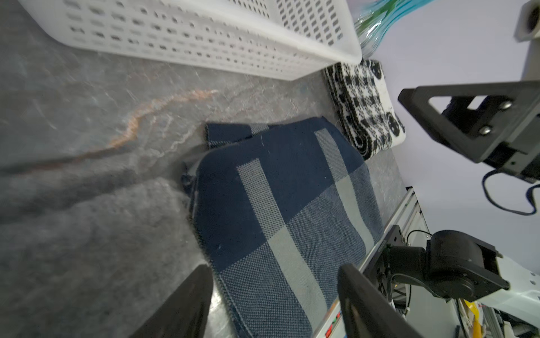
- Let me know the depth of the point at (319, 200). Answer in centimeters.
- around 26.4 cm
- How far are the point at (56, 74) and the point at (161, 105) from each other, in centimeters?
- around 7.0 cm
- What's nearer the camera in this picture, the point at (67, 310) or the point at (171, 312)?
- the point at (171, 312)
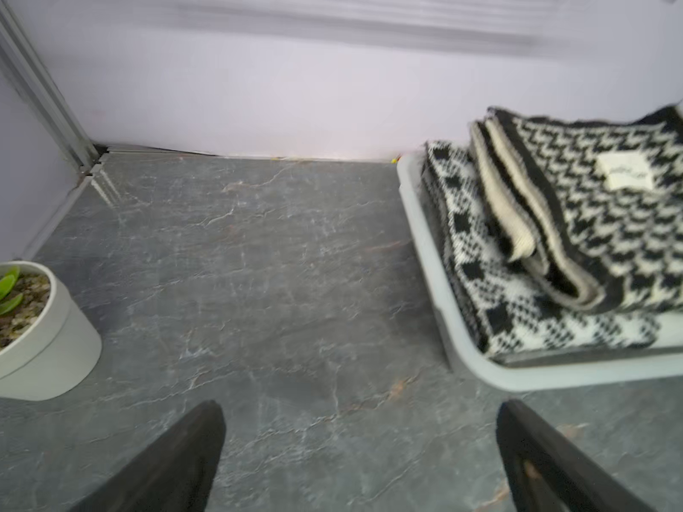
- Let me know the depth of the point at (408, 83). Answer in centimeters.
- around 45.3 cm
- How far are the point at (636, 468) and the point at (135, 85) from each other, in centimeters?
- around 72.5 cm
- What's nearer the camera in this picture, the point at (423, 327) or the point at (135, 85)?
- the point at (423, 327)
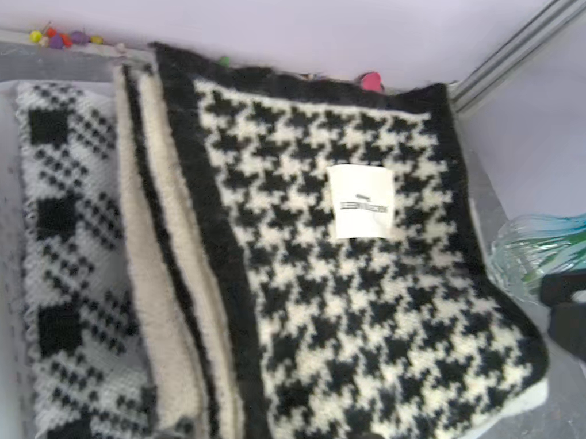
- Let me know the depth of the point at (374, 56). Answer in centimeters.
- around 56.5 cm
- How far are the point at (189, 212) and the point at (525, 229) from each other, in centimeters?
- around 51.1 cm
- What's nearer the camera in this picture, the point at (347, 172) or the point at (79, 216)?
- the point at (79, 216)
